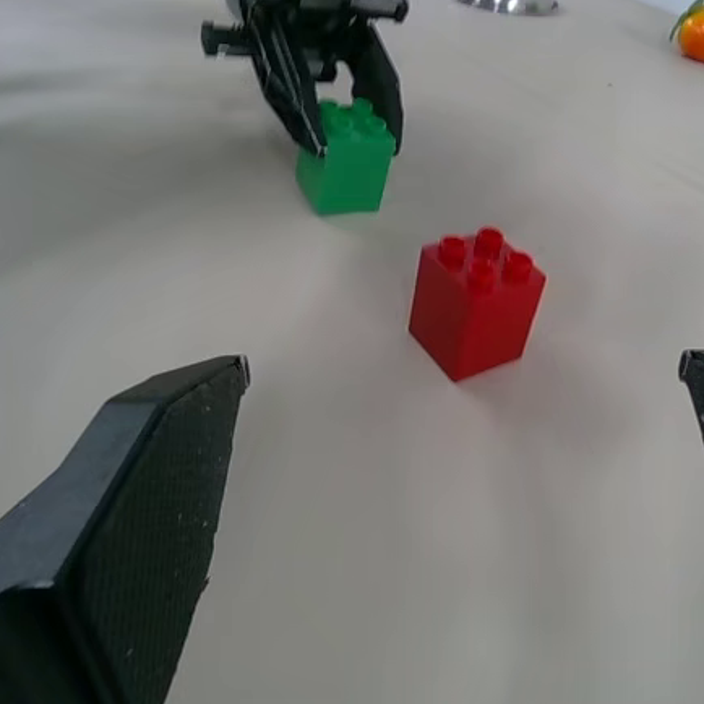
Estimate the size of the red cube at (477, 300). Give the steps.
Real size ≈ 5.5 cm
Edges: (465, 377), (489, 228)
Size in the image = √((489 - 465)² + (377 - 228)²) = 151 px
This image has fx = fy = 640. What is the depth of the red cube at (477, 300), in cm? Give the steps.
Distance = focal length × real size / size in the image = 640 × 5.5 / 151 = 23.3 cm
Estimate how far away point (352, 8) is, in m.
0.31
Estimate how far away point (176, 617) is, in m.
0.07
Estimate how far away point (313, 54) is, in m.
0.33
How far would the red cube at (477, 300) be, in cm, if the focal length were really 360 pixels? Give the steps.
Distance = focal length × real size / size in the image = 360 × 5.5 / 151 = 13.1 cm
